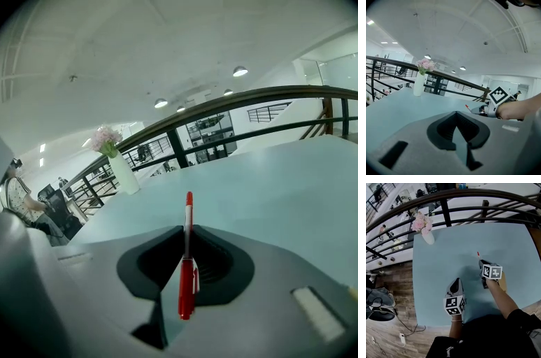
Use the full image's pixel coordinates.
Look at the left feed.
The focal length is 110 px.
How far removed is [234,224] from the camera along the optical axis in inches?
6.44

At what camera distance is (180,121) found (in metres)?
0.566

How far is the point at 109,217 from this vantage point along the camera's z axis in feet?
1.177

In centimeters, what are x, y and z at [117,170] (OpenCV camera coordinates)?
(-25.9, -3.5, 42.0)

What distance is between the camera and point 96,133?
1.001ft

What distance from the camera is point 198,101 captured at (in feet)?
16.122

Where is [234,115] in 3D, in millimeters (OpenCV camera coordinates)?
(3518, -4090, 5631)

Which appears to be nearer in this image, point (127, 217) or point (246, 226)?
point (246, 226)

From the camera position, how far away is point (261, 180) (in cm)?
22.5

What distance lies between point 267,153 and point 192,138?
7685 millimetres

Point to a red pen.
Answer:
(188, 259)

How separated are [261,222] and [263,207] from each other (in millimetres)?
36

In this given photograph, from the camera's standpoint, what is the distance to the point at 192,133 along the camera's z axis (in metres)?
7.260

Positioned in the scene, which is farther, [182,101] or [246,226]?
[182,101]

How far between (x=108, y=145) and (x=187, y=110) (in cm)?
43.3

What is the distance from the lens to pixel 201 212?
22.5cm

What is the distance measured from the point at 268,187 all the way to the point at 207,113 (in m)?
0.494

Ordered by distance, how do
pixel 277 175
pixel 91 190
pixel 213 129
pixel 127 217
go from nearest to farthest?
pixel 277 175, pixel 127 217, pixel 91 190, pixel 213 129
